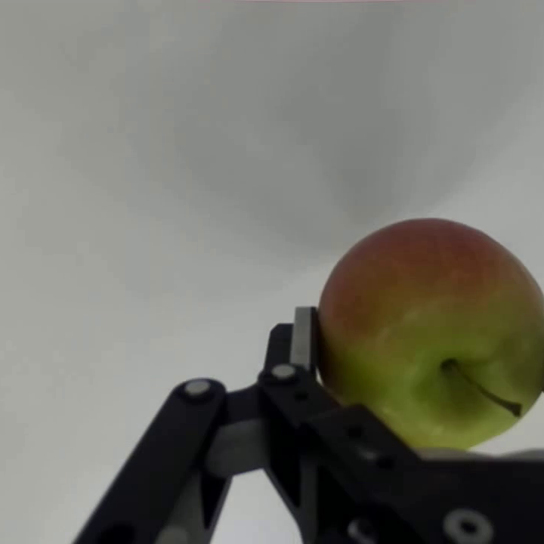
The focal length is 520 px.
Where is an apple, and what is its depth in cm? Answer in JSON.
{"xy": [428, 302], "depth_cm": 13.4}
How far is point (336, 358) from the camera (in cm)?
14.4
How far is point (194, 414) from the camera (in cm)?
10.8
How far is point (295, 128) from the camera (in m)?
0.19
